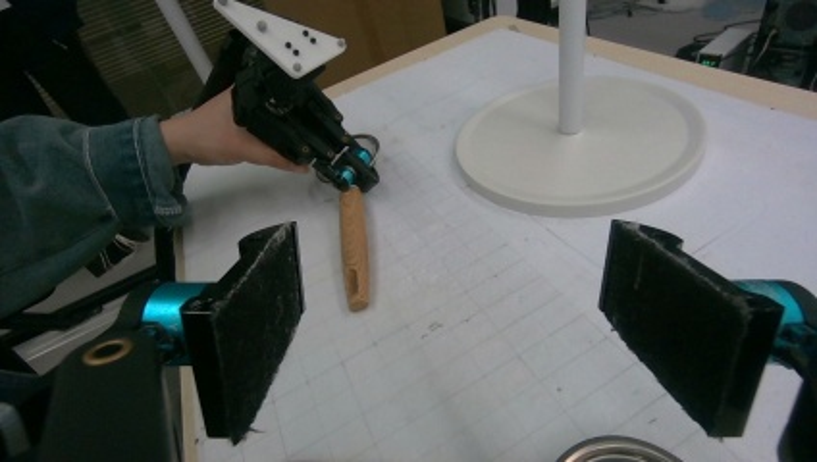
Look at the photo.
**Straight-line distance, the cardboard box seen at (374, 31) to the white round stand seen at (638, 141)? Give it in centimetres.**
171.7 cm.

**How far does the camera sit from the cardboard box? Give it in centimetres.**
182.5 cm.

